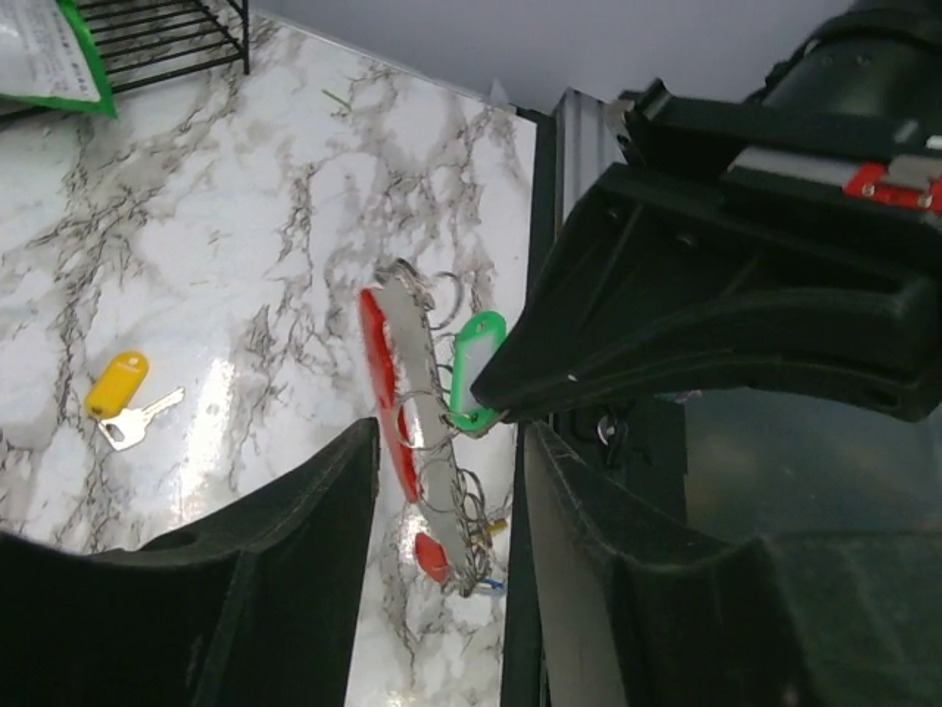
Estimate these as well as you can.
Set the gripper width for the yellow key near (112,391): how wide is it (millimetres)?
My estimate is 23 mm.

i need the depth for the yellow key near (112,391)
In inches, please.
I'd say 14.2 in.

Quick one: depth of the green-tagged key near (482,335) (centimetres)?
That's 20.9 cm.

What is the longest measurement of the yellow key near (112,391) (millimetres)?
It's 47 mm long.

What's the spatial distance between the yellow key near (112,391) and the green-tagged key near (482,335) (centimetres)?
I get 27.7 cm.

